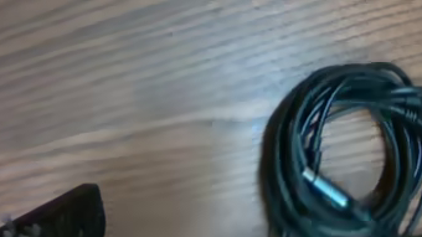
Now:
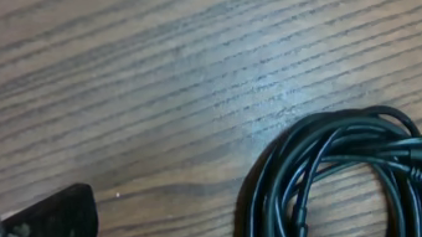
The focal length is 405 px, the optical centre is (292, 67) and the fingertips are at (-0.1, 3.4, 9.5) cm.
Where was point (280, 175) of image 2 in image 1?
[301, 110]
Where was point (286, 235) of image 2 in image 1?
[305, 157]
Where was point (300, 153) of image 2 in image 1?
[317, 95]
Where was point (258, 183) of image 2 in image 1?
[282, 118]
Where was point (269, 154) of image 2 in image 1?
[291, 97]
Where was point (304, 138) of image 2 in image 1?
[320, 83]
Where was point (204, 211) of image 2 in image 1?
[237, 141]
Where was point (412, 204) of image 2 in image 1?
[406, 143]
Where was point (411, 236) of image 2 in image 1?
[404, 167]
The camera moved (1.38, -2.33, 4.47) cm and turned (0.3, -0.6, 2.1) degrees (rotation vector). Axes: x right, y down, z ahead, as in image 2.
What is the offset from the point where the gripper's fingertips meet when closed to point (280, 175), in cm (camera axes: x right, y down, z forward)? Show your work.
In image 1: (301, 110)
Lens distortion: small
Without the rotation = (301, 110) rotated by (-0.3, 0.6, -2.1) degrees = (307, 112)
Disparity in y = 112 - 175 = -63 px
Pixels from centre = 112 - 67 = 45 px
Depth = (focal length · move down - pixels from centre · move ahead) / disparity = (405 · (-2.33) - 45 · 4.47) / (-63) = (-943.65 - 201.15) / (-63) = -1144.8 / (-63) = 18.2 cm
Right of the camera = (x - centre x) · depth / focal length = (280 - 292) · 18.2 / 405 = -0.5 cm
Down from the camera = (y - centre y) · depth / focal length = (175 - 67) · 18.2 / 405 = 4.9 cm
Offset = (right, down, depth) - fingertips = (-0.5, 4.9, 18.2) - (-0.1, 3.4, 9.5) = (-0.4, 1.5, 8.7) cm
If I closed now, would that point be between the fingertips? no
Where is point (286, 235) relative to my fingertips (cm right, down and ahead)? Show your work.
In image 1: (305, 157)
Lens distortion: small
Without the rotation = (305, 157) rotated by (-0.3, 0.6, -2.1) degrees = (313, 159)
Disparity in y = 159 - 235 = -76 px
Pixels from centre = 159 - 67 = 92 px
Depth = (focal length · move down - pixels from centre · move ahead) / disparity = (405 · (-2.33) - 92 · 4.47) / (-76) = (-943.65 - 411.24) / (-76) = -1354.89 / (-76) = 17.8 cm
Right of the camera = (x - centre x) · depth / focal length = (286 - 292) · 17.8 / 405 = -0.3 cm
Down from the camera = (y - centre y) · depth / focal length = (235 - 67) · 17.8 / 405 = 7.4 cm
Offset = (right, down, depth) - fingertips = (-0.3, 7.4, 17.8) - (-0.1, 3.4, 9.5) = (-0.2, 4.0, 8.3) cm
If I closed now, would that point be between the fingertips? no
